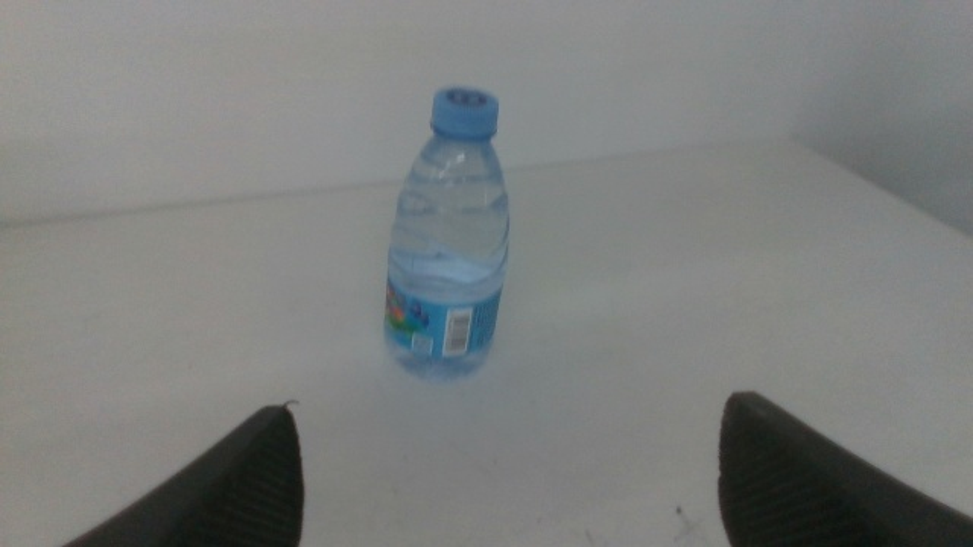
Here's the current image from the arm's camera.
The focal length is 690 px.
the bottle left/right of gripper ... left
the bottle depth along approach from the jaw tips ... 21.7 centimeters
